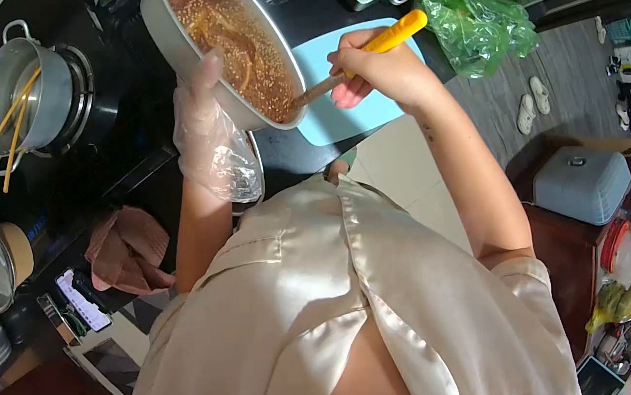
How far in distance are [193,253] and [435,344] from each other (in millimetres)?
280

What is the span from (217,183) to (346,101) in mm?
160

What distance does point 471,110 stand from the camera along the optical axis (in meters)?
1.47

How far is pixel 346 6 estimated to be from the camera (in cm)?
47.2

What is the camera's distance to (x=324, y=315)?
0.669 ft

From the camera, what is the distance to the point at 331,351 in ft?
0.58

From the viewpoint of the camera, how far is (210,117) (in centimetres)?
25.8

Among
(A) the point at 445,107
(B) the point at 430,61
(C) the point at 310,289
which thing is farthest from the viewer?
(B) the point at 430,61

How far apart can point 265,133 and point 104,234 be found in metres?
0.33

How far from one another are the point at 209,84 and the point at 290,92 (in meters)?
0.11

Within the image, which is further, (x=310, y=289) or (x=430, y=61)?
(x=430, y=61)

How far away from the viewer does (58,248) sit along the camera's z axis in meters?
0.45

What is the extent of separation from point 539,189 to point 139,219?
157.5cm

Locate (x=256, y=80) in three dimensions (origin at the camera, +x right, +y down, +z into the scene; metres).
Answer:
(-0.056, -0.115, 0.273)

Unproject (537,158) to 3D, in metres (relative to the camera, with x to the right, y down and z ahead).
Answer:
(1.412, -0.232, 1.489)

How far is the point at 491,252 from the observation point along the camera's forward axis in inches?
12.24

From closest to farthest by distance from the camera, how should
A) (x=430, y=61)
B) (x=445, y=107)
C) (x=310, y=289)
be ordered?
(x=310, y=289)
(x=445, y=107)
(x=430, y=61)

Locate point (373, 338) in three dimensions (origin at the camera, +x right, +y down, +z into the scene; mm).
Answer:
(43, 102, 196)

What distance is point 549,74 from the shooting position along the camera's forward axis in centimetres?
143.8

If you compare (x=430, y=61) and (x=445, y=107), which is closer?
(x=445, y=107)

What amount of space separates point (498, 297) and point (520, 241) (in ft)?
0.36

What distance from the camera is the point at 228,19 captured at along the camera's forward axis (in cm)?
24.0
